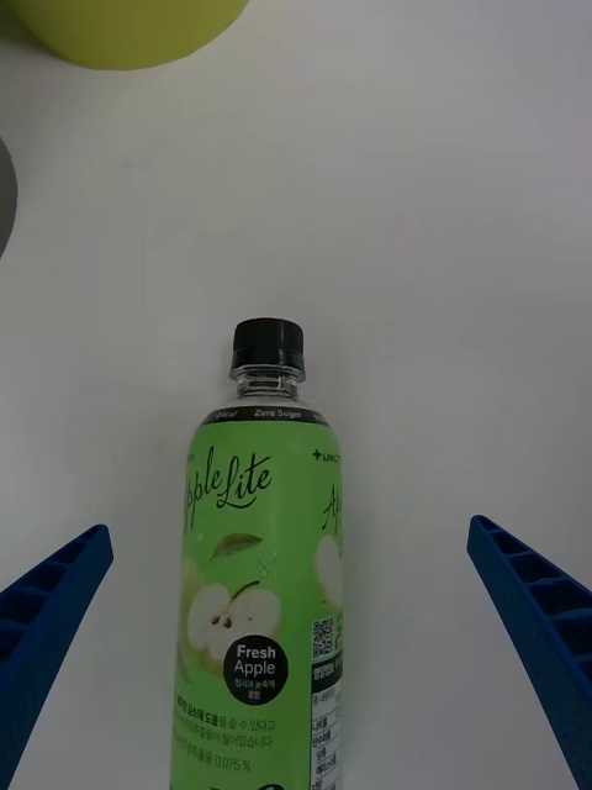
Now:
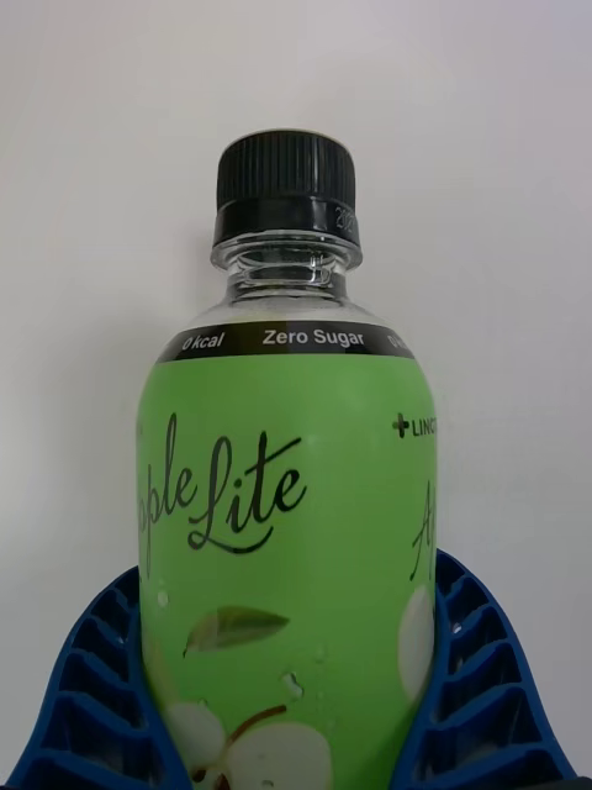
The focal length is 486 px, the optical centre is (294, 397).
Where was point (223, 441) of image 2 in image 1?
[235, 458]
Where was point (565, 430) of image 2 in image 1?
[441, 463]
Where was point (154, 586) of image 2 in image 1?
[198, 531]
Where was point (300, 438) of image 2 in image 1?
[270, 456]
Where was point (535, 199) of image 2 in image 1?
[422, 324]
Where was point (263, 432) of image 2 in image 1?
[253, 453]
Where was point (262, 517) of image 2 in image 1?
[251, 491]
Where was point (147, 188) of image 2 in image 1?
[191, 316]
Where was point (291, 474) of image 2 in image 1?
[265, 472]
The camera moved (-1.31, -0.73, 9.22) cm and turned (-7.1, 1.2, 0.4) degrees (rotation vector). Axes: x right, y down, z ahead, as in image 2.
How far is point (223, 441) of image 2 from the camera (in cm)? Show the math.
In image 1: (235, 458)
Lens distortion: small
Corrected for the turn = (235, 458) rotated by (7.1, -1.2, -0.4) degrees = (225, 398)
Disparity in y = 398 - 441 = -43 px
Pixels from centre = 398 - 397 = 1 px
Depth = (focal length * move down - pixels from centre * move ahead) / disparity = (486 * (-0.73) - 1 * 9.22) / (-43) = (-354.78 - 9.22) / (-43) = -364 / (-43) = 8.5 cm
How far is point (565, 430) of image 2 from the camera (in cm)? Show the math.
In image 1: (441, 463)
Lens distortion: small
Corrected for the turn = (441, 463) rotated by (7.1, -1.2, -0.4) degrees = (429, 401)
Disparity in x = 429 - 565 = -136 px
Pixels from centre = 429 - 294 = 135 px
Depth = (focal length * move right - pixels from centre * move ahead) / disparity = (486 * (-1.31) - 135 * 9.22) / (-136) = (-636.66 - 1244.7) / (-136) = -1881.36 / (-136) = 13.8 cm
